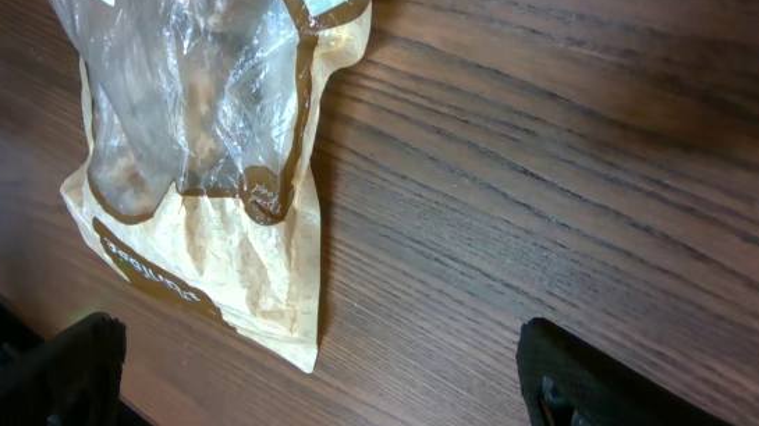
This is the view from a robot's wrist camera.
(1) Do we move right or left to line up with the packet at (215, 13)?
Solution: Left.
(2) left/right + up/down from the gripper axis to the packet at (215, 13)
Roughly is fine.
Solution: 3 cm to the left; 6 cm up.
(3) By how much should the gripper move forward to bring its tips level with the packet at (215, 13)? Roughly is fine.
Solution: Around 6 cm.
